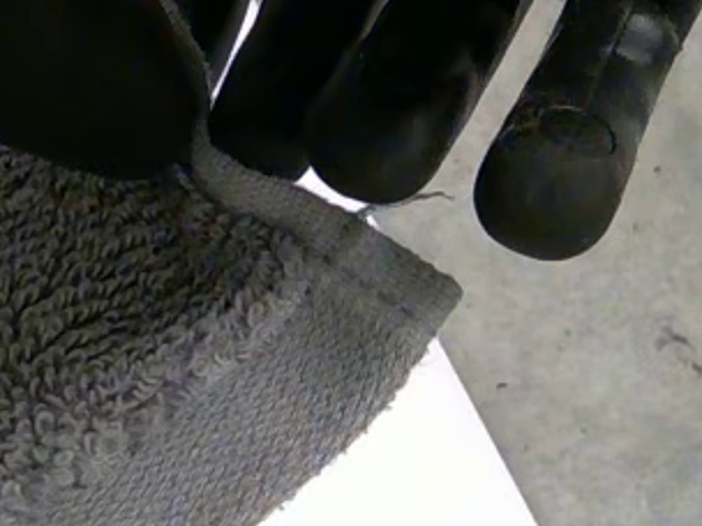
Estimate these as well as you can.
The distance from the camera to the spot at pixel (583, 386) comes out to 48.9 cm.
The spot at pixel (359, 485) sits 35.6 cm from the camera.
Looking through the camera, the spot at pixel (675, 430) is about 47.7 cm away.
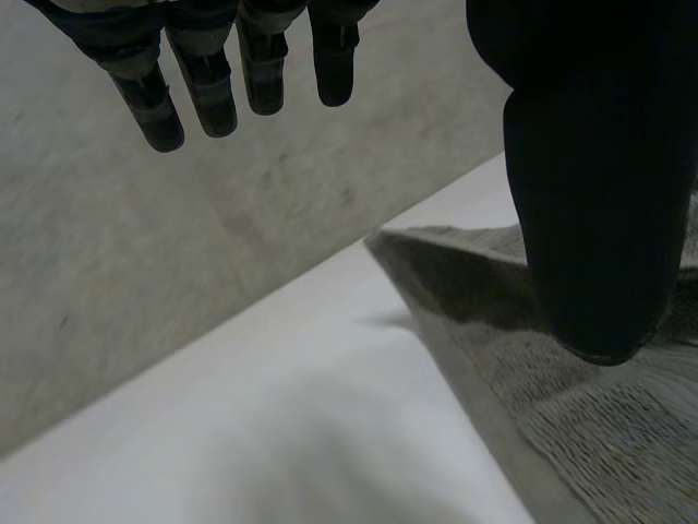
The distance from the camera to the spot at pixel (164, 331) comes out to 54.4 cm.
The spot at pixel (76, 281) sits 49.2 cm from the camera.
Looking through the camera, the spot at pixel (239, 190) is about 59.6 cm away.
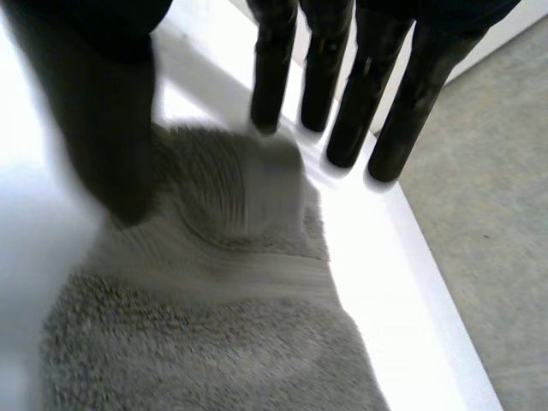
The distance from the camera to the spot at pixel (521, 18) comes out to 67.1 cm.
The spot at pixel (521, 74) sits 66.7 cm from the camera.
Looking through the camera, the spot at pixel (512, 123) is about 64.6 cm away.
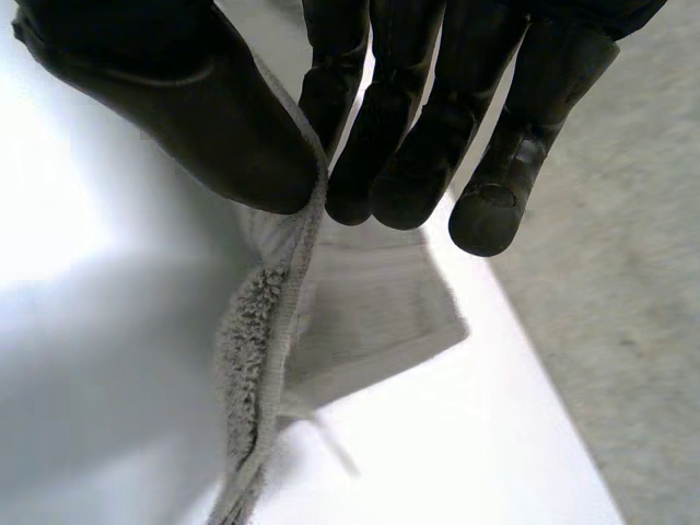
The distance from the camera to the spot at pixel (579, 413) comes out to 56.4 cm.
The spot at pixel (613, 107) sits 51.3 cm from the camera.
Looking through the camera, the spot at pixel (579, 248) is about 54.9 cm away.
